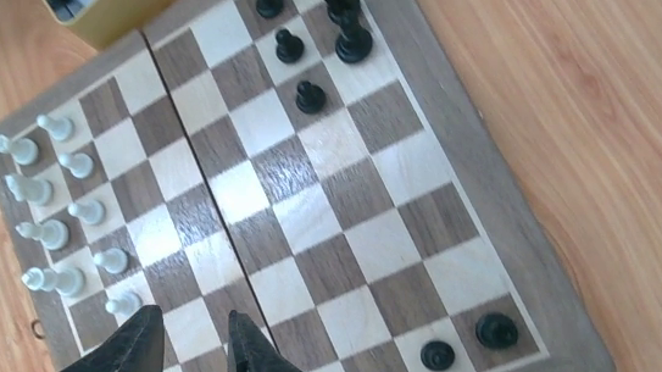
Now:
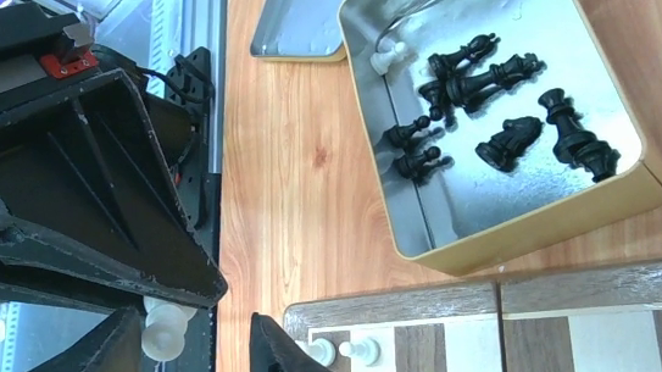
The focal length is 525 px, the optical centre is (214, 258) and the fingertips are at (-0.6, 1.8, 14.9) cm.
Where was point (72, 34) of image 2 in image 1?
out of view
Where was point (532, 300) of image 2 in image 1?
[166, 28]
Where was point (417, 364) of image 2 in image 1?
[104, 116]
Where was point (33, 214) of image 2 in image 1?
out of view
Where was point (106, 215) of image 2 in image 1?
out of view
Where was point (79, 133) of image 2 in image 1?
out of view
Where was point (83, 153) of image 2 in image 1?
out of view
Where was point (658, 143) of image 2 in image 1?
out of view
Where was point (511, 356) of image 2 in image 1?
[166, 73]
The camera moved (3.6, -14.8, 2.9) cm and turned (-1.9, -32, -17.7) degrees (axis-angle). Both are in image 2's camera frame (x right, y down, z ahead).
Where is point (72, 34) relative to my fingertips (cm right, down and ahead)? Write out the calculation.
In image 1: out of view, so can't triangulate
Estimated depth ≈ 14.7 cm
Right of the camera = (x − centre x) × depth / focal length = (72 − 214) × 14.7 / 525 = -4.0 cm
Down from the camera = (y − centre y) × depth / focal length = (34 − 258) × 14.7 / 525 = -6.3 cm
From the fingertips = (right, down, depth) − fingertips = (-4.0, -6.3, 14.7) − (-0.6, 1.8, 14.9) = (-3.4, -8.1, -0.2) cm
Is that point where the fingertips would close? no
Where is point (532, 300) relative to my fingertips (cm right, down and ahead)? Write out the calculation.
In image 1: (166, 28)
Lens distortion: small
Without the rotation = (166, 28) rotated by (1.9, 32, 17.7) degrees = (571, 14)
Shift in y = 14 − 300 = -286 px
Pixels from centre = 14 − 258 = -244 px
Depth = (focal length × move down − pixels from centre × move ahead) / shift = (525 × (-14.8) − (-244) × 2.9) / (-286) = (-7770 − (-707.6)) / (-286) = -7062.4 / (-286) = 24.7 cm
Right of the camera = (x − centre x) × depth / focal length = (532 − 214) × 24.7 / 525 = 15.0 cm
Down from the camera = (y − centre y) × depth / focal length = (300 − 258) × 24.7 / 525 = 2.0 cm
From the fingertips = (right, down, depth) − fingertips = (15.0, 2.0, 24.7) − (-0.6, 1.8, 14.9) = (15.6, 0.2, 9.8) cm
Is that point where the fingertips would close? no
